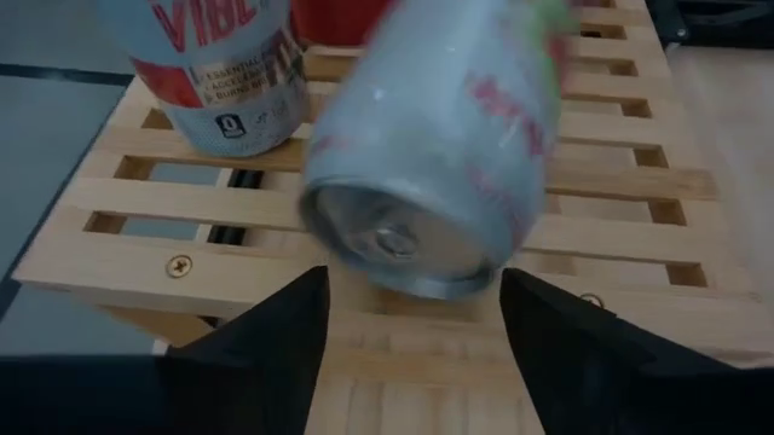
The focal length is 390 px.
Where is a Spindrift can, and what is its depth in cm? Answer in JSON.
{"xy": [423, 195], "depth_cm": 8.0}
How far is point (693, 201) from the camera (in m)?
0.147
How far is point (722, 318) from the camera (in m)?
0.125
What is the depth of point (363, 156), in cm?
8.5
